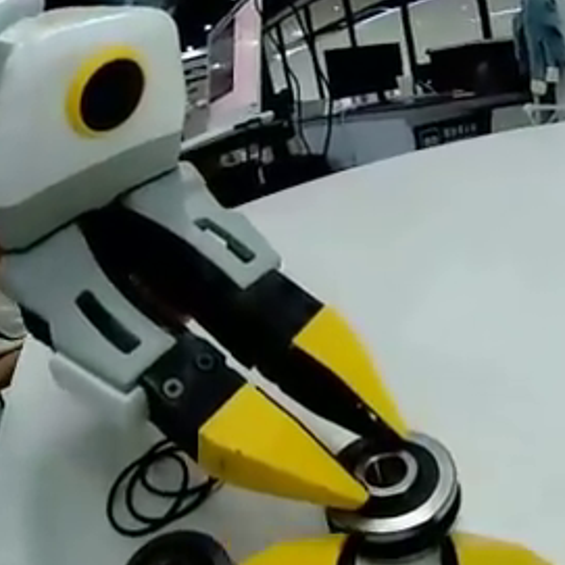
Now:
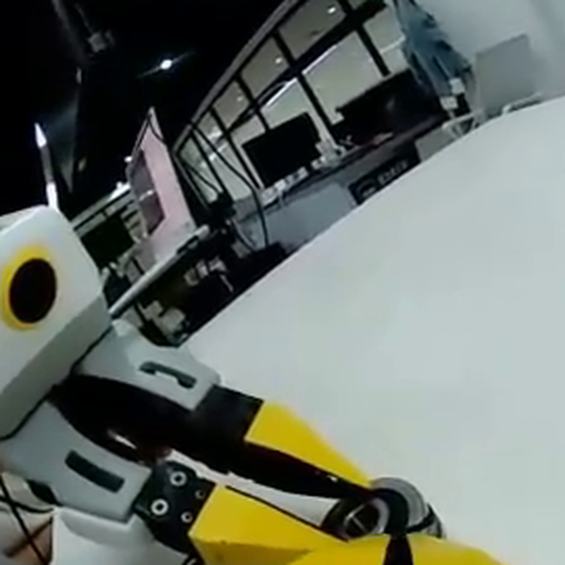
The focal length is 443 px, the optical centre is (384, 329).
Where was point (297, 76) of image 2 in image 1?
[401, 6]
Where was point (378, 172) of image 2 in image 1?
[445, 124]
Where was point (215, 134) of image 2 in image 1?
[299, 33]
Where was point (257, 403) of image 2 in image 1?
[316, 305]
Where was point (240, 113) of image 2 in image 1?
[332, 21]
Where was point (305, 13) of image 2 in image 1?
out of view
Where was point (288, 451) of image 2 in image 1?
[336, 371]
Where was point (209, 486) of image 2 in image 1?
[238, 381]
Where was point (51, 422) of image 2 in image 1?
[72, 250]
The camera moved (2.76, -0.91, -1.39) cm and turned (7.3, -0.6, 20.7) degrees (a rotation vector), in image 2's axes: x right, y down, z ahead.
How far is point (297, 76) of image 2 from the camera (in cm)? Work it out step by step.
Same point in image 1: (401, 6)
Lens distortion: too large to triangulate
Depth ~ 353.6 cm
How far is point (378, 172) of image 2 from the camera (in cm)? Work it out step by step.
Same point in image 1: (445, 124)
Lens distortion: too large to triangulate
Depth ~ 211.6 cm
